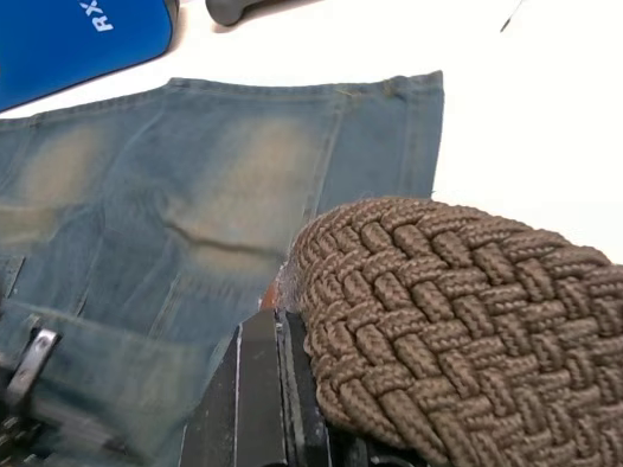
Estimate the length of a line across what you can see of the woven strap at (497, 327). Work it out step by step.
Physical span ≈ 3.3 cm
Endpoints: (449, 463), (533, 230)
Span in pixels = √((533 − 449)² + (463 − 230)²) = 248 px
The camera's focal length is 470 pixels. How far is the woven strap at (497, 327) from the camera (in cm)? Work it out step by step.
Depth = focal length × physical span ÷ span in pixels = 470 × 3.3 ÷ 248 = 6.3 cm
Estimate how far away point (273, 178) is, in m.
0.40
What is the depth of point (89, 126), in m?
0.54
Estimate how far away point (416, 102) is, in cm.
40.1
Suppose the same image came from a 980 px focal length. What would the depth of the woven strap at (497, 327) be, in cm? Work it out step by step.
Depth = focal length × physical span ÷ span in pixels = 980 × 3.3 ÷ 248 = 13.0 cm
